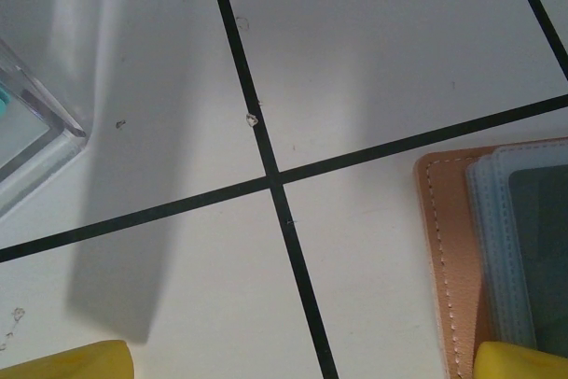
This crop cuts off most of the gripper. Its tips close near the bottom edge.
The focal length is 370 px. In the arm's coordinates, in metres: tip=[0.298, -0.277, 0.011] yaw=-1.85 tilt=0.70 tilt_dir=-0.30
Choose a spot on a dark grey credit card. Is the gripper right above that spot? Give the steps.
Dark grey credit card: pixel (554, 198)
Where the gripper would land: (301, 358)
Offset right in the image ≈ 0.066 m
Offset up in the image ≈ 0.041 m
Image right, in the arm's axes = (cos(yaw), sin(yaw)) = (cos(-1.85), sin(-1.85)) = (-0.276, -0.961)
Image up, in the arm's axes = (-sin(yaw), cos(yaw)) = (0.961, -0.276)
Move = offset right × image right + offset up × image up = 0.066 × (-0.276, -0.961) + 0.041 × (0.961, -0.276) = (0.021, -0.075) m
New position = tip + move = (0.298, -0.277) + (0.021, -0.075) = (0.319, -0.352) m
Length of the move = √(0.021² + (-0.075)²) = 0.078 m
Lined up (within 0.02 m)? 0.078 ≥ 0.02, so no
